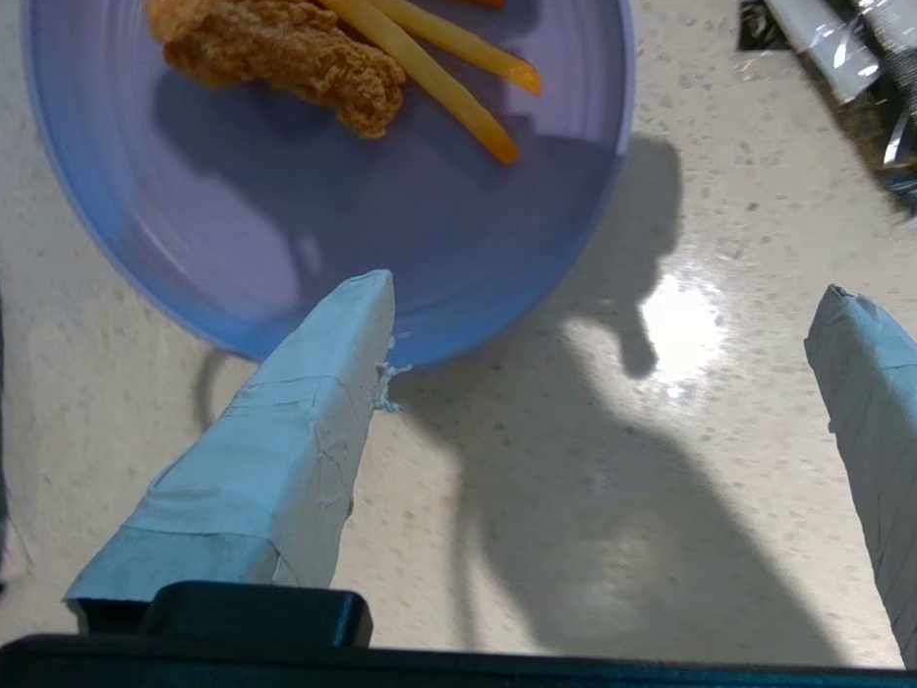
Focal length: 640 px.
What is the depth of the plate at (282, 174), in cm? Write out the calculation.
Real size ≈ 18.8 cm
Opposite edges: (58, 174), (618, 174)
Size in the image = 618 - 58 = 560 px
Distance from the camera = focal length * real size / size in the image = 640 * 18.8 / 560 = 21.5 cm
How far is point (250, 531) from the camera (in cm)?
7.0
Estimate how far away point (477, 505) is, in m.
0.260
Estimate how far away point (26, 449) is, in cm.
25.8
